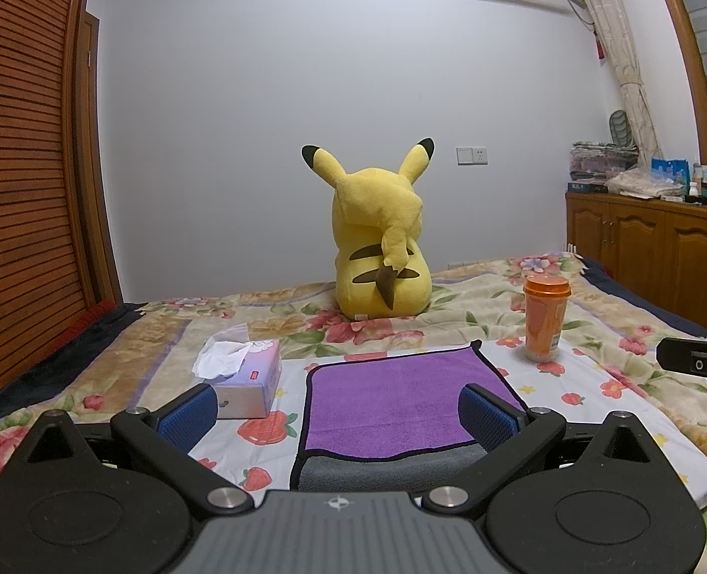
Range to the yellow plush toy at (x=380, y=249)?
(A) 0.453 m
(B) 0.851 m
(B)
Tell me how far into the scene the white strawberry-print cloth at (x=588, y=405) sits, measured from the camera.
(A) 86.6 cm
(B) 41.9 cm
(B)
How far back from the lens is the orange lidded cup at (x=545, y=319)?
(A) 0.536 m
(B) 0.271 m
(A)
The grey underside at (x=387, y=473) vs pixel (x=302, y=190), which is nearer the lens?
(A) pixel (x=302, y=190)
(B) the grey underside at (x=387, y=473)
(B)
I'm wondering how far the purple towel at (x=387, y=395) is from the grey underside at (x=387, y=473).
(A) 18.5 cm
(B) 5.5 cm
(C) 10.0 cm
(A)
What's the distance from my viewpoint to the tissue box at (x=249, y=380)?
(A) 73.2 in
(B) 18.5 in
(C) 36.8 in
(B)
